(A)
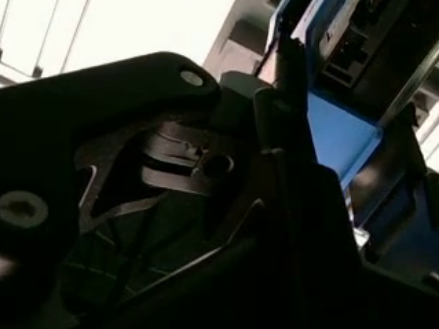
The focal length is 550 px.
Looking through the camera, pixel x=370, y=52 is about 0.13 m away.
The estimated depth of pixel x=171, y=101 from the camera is 0.10 m.
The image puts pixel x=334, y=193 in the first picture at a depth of 0.09 m.
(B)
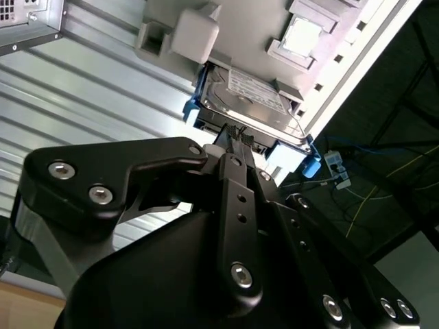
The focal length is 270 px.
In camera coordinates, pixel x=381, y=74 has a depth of 1.10 m.
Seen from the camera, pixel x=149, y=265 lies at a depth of 0.06 m.
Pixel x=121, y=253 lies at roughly 0.06 m from the camera.
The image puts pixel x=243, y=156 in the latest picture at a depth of 0.14 m.
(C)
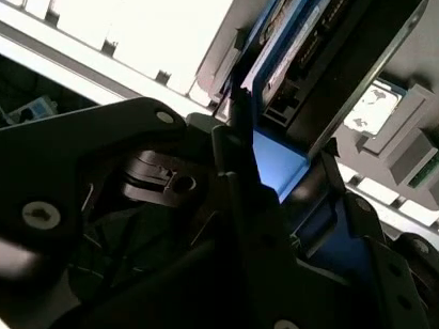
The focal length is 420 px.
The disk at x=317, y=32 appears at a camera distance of 0.12 m.
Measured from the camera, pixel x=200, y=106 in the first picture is 0.11 m away.
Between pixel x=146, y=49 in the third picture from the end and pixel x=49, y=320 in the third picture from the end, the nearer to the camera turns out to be pixel x=49, y=320 in the third picture from the end.
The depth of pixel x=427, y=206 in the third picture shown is 0.31 m.
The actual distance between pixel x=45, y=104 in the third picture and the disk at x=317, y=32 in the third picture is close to 1.21 m.
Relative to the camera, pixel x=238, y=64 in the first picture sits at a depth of 0.49 m.
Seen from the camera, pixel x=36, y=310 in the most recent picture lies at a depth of 0.07 m.
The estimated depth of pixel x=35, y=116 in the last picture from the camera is 1.23 m.
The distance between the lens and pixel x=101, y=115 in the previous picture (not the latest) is 0.38 m.
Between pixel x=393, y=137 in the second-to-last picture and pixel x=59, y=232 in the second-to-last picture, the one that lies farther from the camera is pixel x=393, y=137 in the second-to-last picture.
